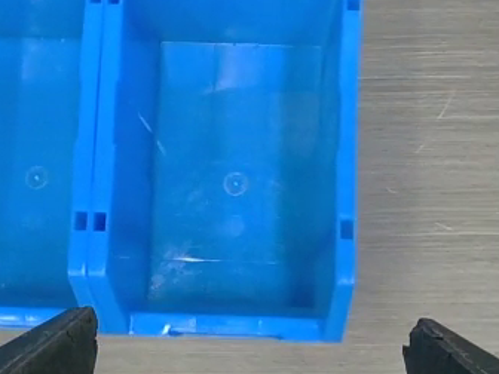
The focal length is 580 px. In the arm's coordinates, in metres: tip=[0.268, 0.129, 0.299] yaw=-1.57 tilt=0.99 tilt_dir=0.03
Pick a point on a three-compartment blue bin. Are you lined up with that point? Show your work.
Three-compartment blue bin: at (54, 125)
Spot straight below the gripper: (268, 326)
Offset right in the picture ~ -0.165 m
Offset up in the picture ~ 0.152 m
Picture right, in the arm's axes = (cos(yaw), sin(yaw)) = (cos(-1.57), sin(-1.57)) = (0.001, -1.000)
Picture up, in the arm's axes = (-sin(yaw), cos(yaw)) = (1.000, 0.001)
Move = offset right * picture right + offset up * picture up = -0.165 * (0.001, -1.000) + 0.152 * (1.000, 0.001) = (0.152, 0.165) m
New position = tip + move = (0.268, 0.129) + (0.152, 0.165) = (0.420, 0.294) m
Distance to move = sqrt(0.152**2 + 0.165**2) = 0.224 m
Lined up (within 0.02 m)? 0.224 >= 0.02, so no
